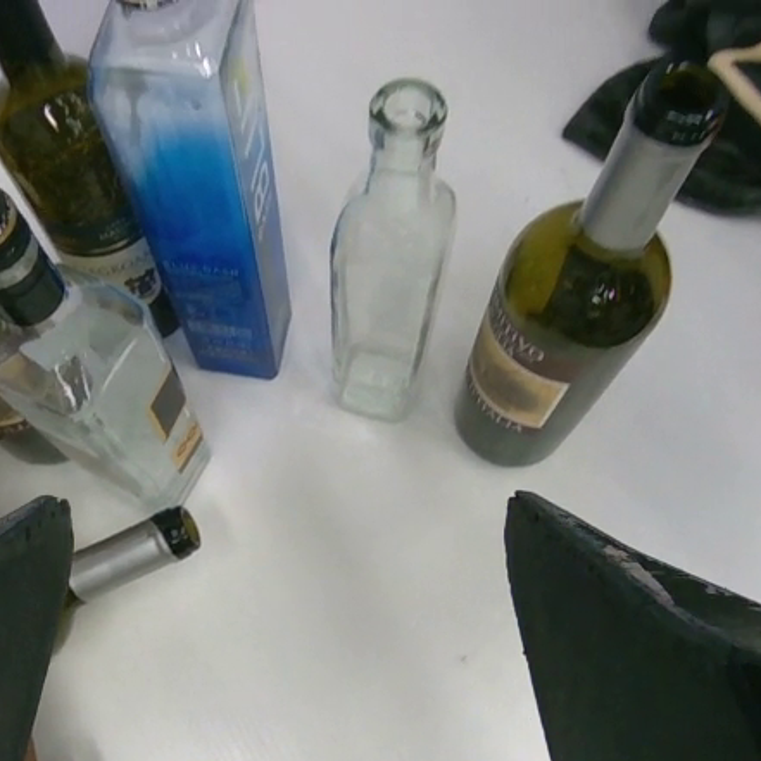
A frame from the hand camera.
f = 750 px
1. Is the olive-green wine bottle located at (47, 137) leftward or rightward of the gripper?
I'm going with left.
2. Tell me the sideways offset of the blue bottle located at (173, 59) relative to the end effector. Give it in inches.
Close to 1.7 in left.
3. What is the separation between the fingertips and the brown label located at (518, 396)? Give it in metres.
About 0.268 m from the brown label located at (518, 396).
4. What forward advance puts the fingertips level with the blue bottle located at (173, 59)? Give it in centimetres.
20.0 cm forward.
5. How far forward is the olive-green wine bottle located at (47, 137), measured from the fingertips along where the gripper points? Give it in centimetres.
Roughly 25.8 cm.
